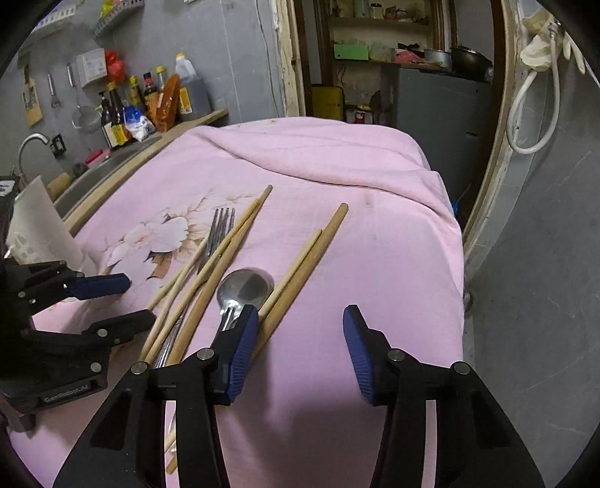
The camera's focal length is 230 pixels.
Compute the depth of the spot at pixel (242, 113) in camera coordinates.
1. 66.9 cm
2. 41.4 cm
1
Give the 3D distance separating the spot at pixel (453, 351) and the spot at pixel (206, 395).
1. 4.9 cm
2. 12.8 cm
3. 7.9 cm
4. 20.8 cm
2
between the spot at pixel (380, 368) and the spot at pixel (291, 339) which is further from camera
1. the spot at pixel (380, 368)
2. the spot at pixel (291, 339)
2
Which has more distance from the camera: the spot at pixel (400, 308) or the spot at pixel (206, 395)?
1. the spot at pixel (400, 308)
2. the spot at pixel (206, 395)
1
How far do you reckon the spot at pixel (178, 227) is from the spot at pixel (380, 368)?
1. 21.7 cm
2. 42.7 cm
1
From the spot at pixel (242, 113), how far is the spot at pixel (400, 308)?
1. 169.7 cm
2. 807.3 cm
3. 77.8 cm
4. 370.1 cm
3
